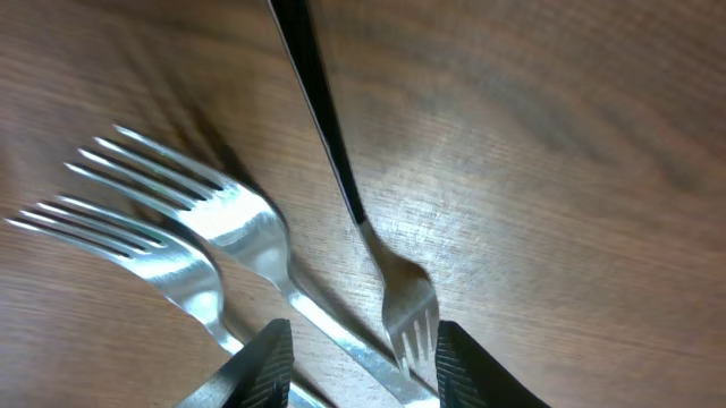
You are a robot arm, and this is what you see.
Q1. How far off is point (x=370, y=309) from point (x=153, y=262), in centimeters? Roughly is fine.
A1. I'd say 8 cm.

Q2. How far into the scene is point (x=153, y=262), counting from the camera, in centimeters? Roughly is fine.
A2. It's 13 cm away.

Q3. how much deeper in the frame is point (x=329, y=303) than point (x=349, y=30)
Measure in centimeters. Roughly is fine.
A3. The gap is 5 cm.

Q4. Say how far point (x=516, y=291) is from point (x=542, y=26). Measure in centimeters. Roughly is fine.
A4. Looks like 10 cm.

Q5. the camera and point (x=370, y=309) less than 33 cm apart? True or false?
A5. True

